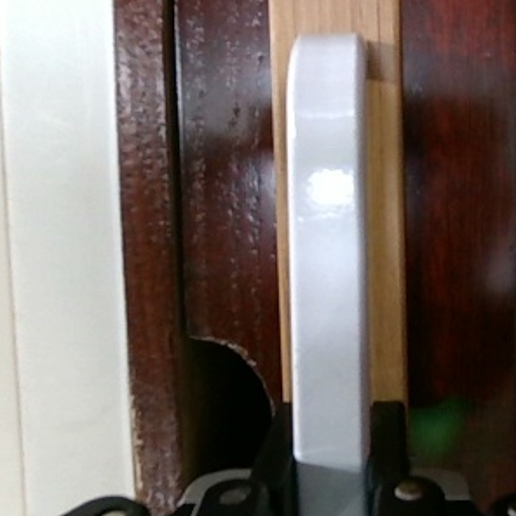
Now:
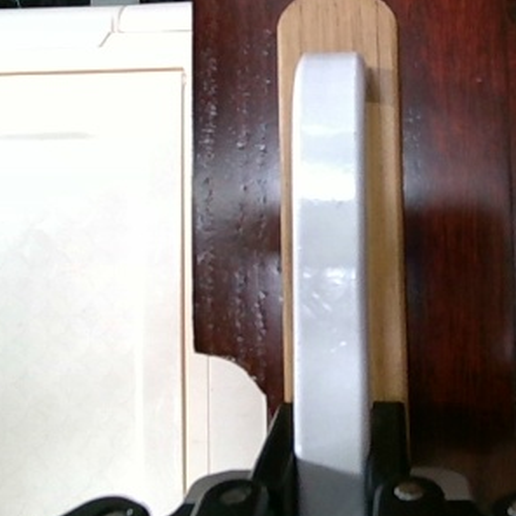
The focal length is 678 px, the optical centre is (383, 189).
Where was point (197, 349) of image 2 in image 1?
moved
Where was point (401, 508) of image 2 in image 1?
on the gripper
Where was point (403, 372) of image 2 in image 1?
moved
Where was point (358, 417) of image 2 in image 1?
moved
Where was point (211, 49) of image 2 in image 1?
moved
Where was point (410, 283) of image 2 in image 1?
moved
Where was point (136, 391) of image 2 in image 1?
out of view
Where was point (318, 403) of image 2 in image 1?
moved
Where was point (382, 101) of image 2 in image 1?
moved
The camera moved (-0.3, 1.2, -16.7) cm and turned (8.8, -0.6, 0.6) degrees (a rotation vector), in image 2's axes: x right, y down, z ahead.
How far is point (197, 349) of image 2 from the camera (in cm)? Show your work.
In image 1: it moved, so can't triangulate
Depth by eye: about 16.5 cm
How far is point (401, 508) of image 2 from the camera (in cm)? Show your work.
In image 1: it moves with the camera, so can't triangulate
Depth by eye: about 11.0 cm
